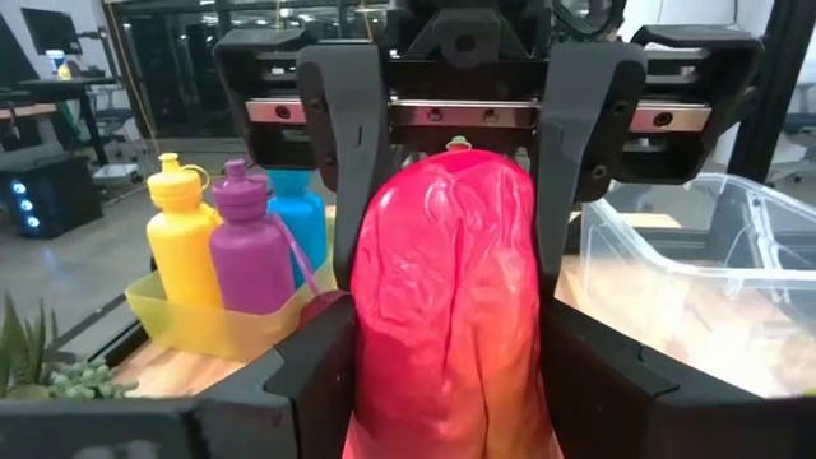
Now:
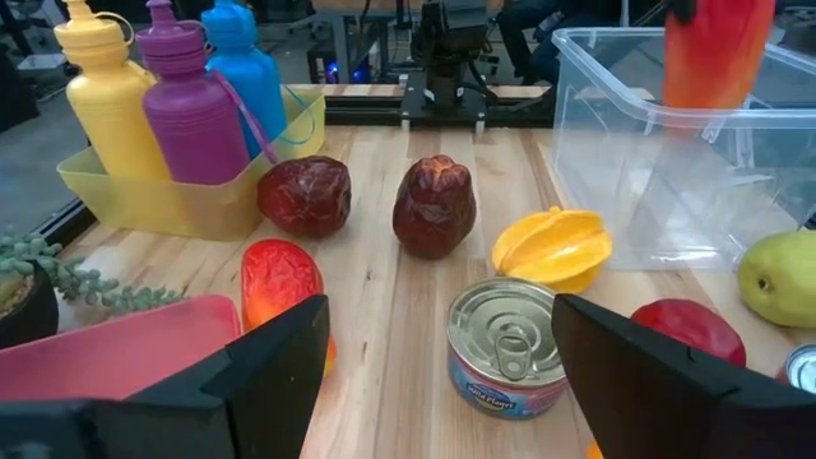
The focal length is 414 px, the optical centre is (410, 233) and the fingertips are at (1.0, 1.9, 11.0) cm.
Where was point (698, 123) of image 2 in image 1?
[717, 280]
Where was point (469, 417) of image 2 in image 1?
out of view
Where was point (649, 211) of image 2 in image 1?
[683, 343]
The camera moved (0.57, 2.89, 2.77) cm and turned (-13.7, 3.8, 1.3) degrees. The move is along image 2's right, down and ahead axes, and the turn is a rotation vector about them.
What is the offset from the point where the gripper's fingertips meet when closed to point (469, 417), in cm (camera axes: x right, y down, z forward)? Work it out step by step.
Same point in image 1: out of view, so can't triangulate
Depth ≈ 25.5 cm
Right of the camera = (x - centre x) × depth / focal length = (469 - 410) × 25.5 / 414 = 3.6 cm
Down from the camera = (y - centre y) × depth / focal length = (417 - 233) × 25.5 / 414 = 11.3 cm
Offset = (right, down, depth) - fingertips = (3.6, 11.3, 25.5) - (1.0, 1.9, 11.0) = (2.6, 9.4, 14.5) cm
If I closed now, would that point be between the fingertips? no
